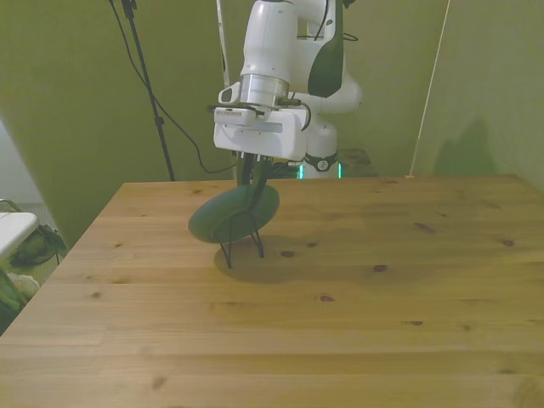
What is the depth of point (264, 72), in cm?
52.7
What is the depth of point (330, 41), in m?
0.604
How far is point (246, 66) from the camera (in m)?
0.542
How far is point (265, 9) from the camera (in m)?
0.516
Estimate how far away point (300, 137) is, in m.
0.520
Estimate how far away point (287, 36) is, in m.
0.527
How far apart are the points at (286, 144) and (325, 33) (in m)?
0.272
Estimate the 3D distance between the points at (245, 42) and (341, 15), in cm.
23.0
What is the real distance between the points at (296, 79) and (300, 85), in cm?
1.4
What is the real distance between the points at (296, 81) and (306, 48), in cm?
5.7
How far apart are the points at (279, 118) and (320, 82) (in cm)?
13.2
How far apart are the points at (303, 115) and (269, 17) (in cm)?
16.1
